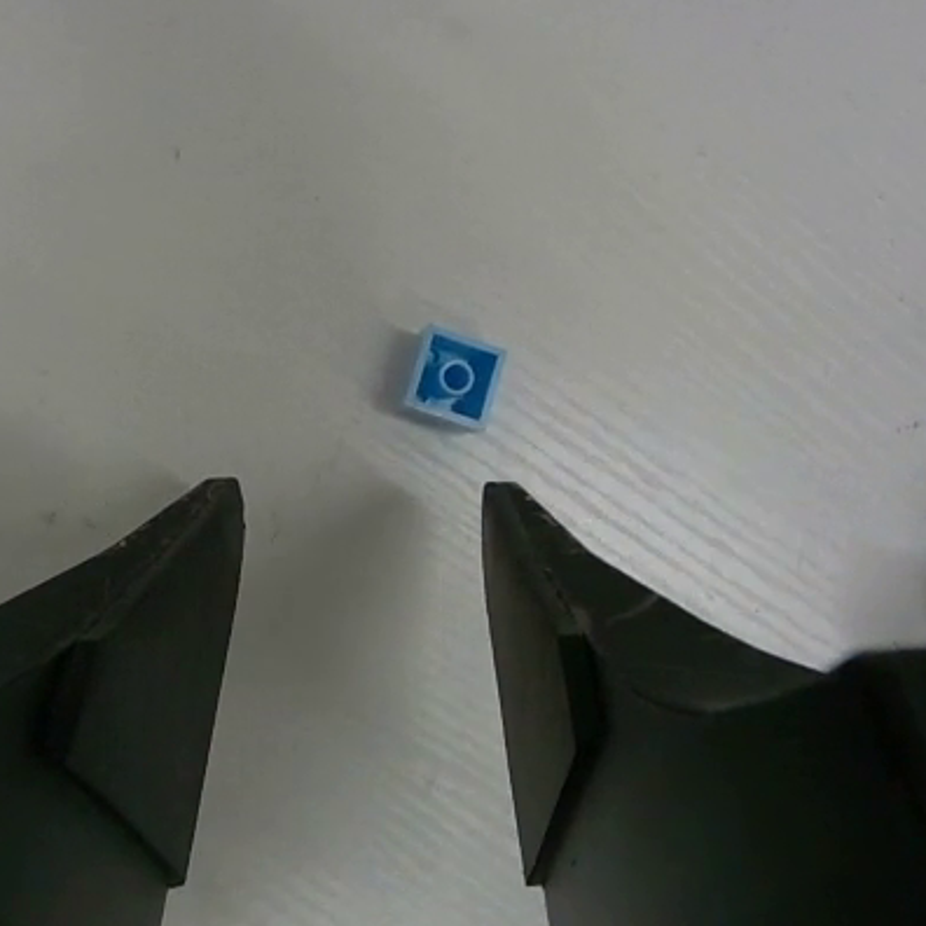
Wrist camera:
Does aligning the hand with the small blue brick involve moving right?
[A] No
[B] Yes
=> [B]
Quick check: fingertips to the small blue brick, along the approach axis, how far?
[A] 0.029 meters
[B] 0.057 meters
=> [A]
